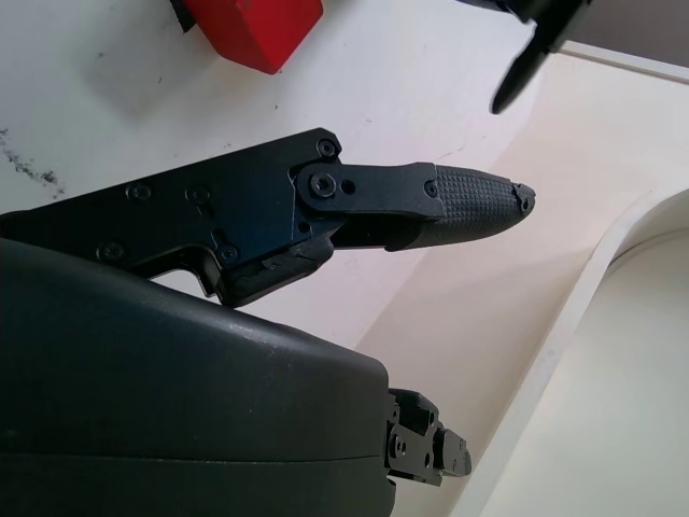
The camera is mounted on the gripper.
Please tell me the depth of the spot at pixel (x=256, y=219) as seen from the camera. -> About 8.3 centimeters from the camera.
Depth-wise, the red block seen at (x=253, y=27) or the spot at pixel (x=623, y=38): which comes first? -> I'd say the red block seen at (x=253, y=27).
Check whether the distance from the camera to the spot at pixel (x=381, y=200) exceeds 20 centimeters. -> no
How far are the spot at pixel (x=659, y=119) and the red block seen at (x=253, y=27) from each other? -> roughly 124.1 centimeters
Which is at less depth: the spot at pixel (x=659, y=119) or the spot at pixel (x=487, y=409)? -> The spot at pixel (x=487, y=409) is nearer.
